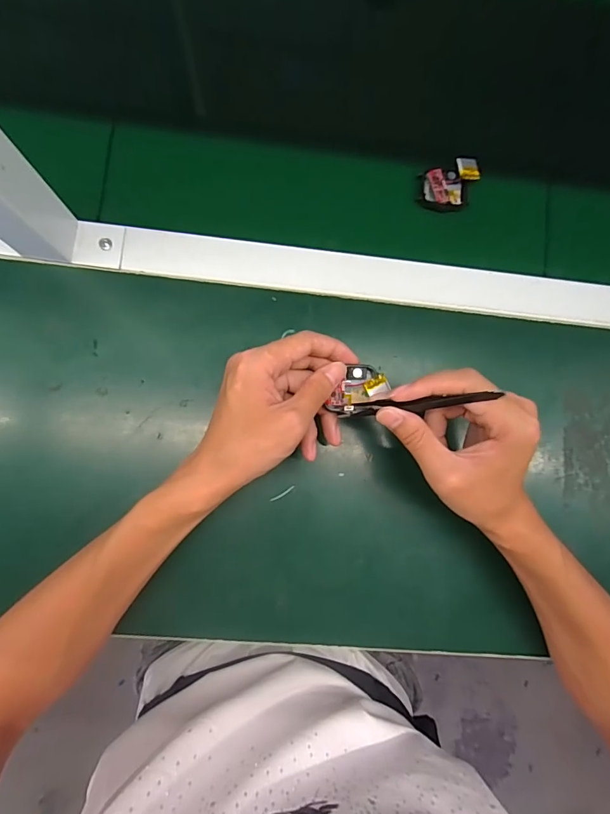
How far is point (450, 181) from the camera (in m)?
0.390
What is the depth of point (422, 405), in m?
0.287
